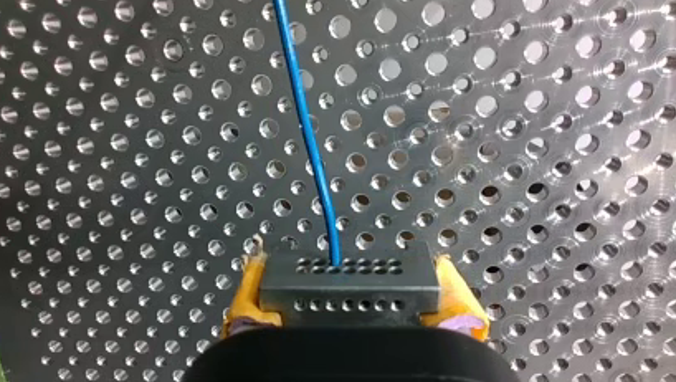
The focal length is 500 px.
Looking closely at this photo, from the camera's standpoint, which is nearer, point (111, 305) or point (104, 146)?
point (104, 146)

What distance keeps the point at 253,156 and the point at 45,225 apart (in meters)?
0.13

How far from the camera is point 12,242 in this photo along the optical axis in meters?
0.29

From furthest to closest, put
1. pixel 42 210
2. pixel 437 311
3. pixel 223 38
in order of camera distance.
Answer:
pixel 42 210, pixel 223 38, pixel 437 311

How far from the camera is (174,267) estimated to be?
274 mm

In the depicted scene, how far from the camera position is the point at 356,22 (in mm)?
217

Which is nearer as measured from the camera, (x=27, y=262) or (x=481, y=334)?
(x=481, y=334)

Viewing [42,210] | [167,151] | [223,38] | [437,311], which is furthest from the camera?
[42,210]

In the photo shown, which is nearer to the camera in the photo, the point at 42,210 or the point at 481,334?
the point at 481,334

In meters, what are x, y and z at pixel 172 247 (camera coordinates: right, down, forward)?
(-0.089, 0.030, 0.268)

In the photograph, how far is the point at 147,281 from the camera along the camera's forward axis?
27.8 cm

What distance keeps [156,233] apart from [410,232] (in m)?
0.14

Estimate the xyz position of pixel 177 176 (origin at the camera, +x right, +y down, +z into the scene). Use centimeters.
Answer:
(-8.2, -0.8, 25.5)

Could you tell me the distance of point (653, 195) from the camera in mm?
215

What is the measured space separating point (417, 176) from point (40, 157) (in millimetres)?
198

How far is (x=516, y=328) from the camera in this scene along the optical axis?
0.25 metres

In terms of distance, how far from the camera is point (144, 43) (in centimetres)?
23.8

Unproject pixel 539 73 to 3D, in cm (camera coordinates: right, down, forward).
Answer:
(8.4, -4.9, 20.9)

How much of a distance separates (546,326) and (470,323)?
0.495ft

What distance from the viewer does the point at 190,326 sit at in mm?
281

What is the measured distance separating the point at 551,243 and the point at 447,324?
0.14 metres

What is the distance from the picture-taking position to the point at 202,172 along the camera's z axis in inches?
10.04
